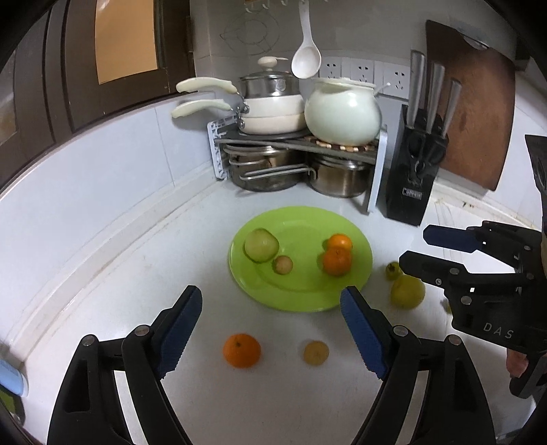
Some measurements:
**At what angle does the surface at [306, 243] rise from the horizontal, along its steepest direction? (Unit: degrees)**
0 degrees

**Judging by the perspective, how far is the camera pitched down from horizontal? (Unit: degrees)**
37 degrees

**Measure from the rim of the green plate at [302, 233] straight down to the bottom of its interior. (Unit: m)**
0.015 meters

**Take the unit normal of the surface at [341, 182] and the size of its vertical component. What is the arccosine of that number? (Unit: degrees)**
87 degrees

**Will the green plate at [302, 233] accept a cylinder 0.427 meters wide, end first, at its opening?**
no

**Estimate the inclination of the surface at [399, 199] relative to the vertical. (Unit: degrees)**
9 degrees

